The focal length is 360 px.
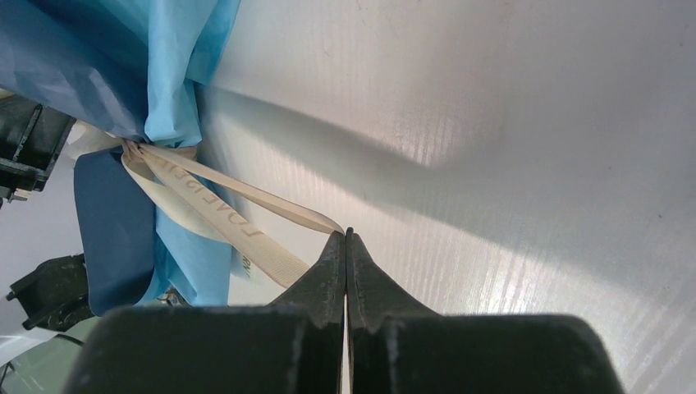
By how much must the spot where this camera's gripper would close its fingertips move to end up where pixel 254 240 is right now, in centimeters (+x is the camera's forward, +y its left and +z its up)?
(0.2, 4.0, -0.2)

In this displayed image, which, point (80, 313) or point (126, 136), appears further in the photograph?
point (80, 313)

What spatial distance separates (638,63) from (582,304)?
0.08 m

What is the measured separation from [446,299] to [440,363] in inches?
5.43

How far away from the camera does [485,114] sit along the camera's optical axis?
0.11 meters

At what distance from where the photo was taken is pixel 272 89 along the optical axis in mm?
173

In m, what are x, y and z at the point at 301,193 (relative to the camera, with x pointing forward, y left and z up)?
(0.198, 0.028, 0.002)

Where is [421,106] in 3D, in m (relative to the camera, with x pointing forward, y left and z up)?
(0.124, -0.025, 0.032)

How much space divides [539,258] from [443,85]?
0.218 feet

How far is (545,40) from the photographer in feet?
0.30

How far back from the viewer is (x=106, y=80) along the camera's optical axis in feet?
0.61

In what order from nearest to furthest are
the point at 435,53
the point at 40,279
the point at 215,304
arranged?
1. the point at 435,53
2. the point at 215,304
3. the point at 40,279

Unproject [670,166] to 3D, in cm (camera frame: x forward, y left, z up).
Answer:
(8.5, -7.8, 0.8)

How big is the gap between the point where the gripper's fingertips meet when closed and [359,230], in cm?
3.0

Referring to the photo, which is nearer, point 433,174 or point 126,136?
point 433,174

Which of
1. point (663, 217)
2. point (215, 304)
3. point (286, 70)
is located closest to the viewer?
point (663, 217)

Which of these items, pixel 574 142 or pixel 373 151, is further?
pixel 373 151

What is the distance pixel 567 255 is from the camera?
11.3 cm

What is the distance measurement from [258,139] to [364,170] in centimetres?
7.6

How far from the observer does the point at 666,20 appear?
7.5cm

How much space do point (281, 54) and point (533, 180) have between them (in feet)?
0.38

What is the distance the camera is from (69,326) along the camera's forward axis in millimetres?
468

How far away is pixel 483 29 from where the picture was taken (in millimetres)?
99

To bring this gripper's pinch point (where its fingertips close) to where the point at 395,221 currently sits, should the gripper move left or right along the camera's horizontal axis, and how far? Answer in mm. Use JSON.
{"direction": "right", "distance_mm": 21}

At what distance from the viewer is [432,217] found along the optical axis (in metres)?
0.14

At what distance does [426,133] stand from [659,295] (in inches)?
3.31

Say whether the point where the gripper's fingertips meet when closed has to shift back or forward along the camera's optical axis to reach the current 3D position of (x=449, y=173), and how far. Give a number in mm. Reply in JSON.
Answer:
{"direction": "back", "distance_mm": 21}
